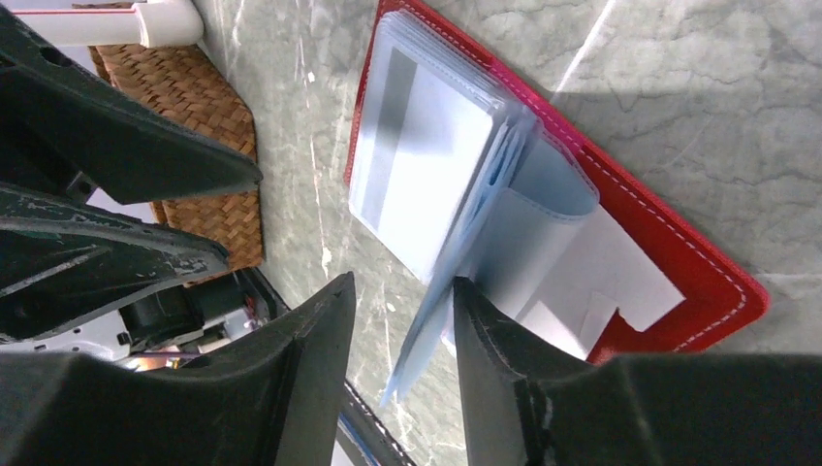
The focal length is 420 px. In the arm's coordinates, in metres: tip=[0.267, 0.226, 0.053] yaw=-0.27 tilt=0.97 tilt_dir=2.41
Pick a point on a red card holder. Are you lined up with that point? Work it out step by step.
Red card holder: pixel (723, 305)
Where the gripper would land if lowered vertically: (444, 265)
Error right in the picture ≈ 0.081 m
Error up in the picture ≈ 0.021 m, after correcting for the viewing angle (in raw pixels, the point is below the landing spot)
Picture right, in the arm's axes = (cos(yaw), sin(yaw)) = (cos(-0.27), sin(-0.27)) = (0.964, -0.267)
Picture up, in the arm's axes = (-sin(yaw), cos(yaw)) = (0.267, 0.964)
Move = error right × picture right + error up × picture up = 0.081 × (0.964, -0.267) + 0.021 × (0.267, 0.964) = (0.084, -0.001) m
New position = tip + move = (0.267, 0.226) + (0.084, -0.001) = (0.351, 0.225) m
Distance to move = √(0.084² + (-0.001)²) = 0.084 m
Lined up (within 0.02 m)? 0.084 ≥ 0.02, so no
